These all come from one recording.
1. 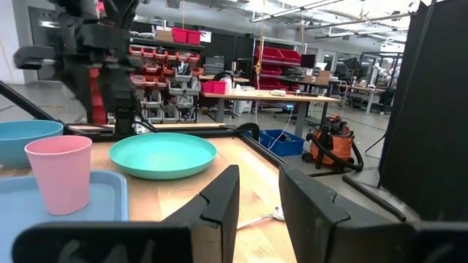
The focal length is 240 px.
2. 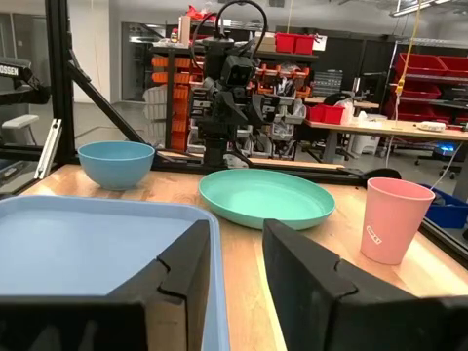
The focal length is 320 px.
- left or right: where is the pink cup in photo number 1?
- Left
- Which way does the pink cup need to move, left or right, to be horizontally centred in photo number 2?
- Left
